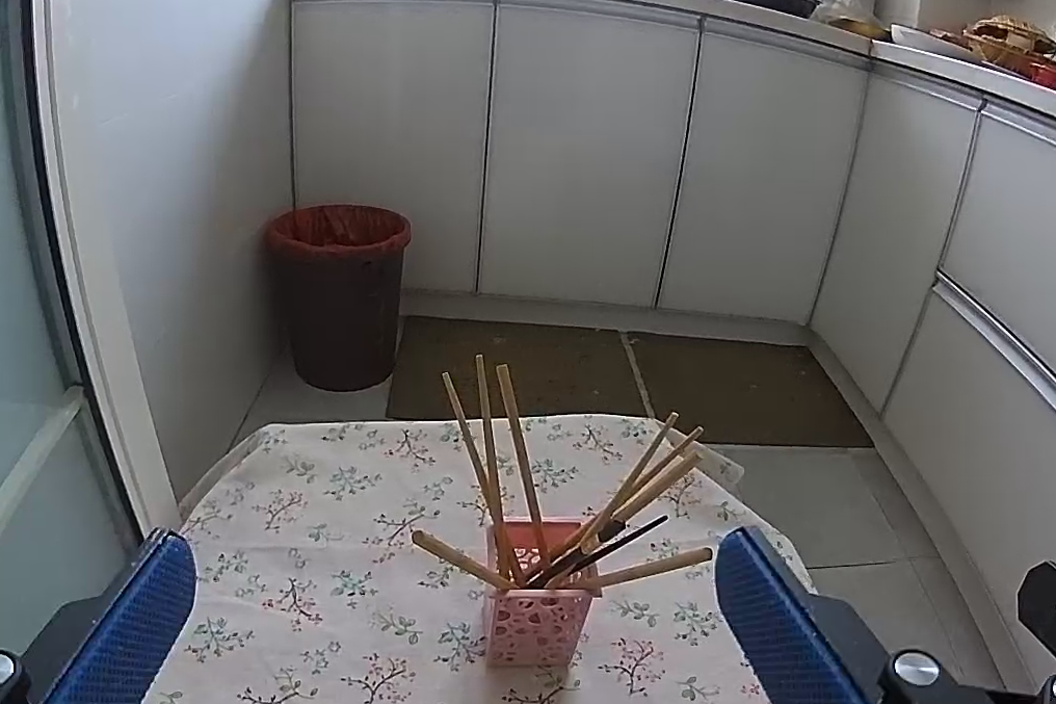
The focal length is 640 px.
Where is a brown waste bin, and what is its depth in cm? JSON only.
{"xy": [335, 257], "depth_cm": 105.1}
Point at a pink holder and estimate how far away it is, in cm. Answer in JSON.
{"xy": [531, 623], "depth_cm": 43.3}
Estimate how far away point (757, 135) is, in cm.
116.5
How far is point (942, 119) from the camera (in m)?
0.84
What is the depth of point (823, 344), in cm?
134.1
